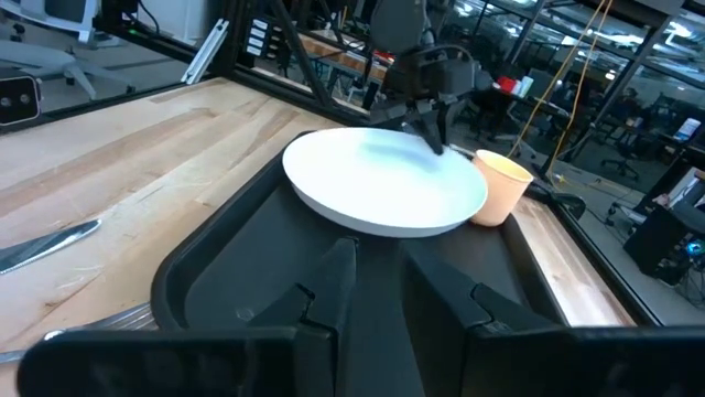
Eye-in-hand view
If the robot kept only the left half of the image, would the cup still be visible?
No.
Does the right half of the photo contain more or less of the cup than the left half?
More.
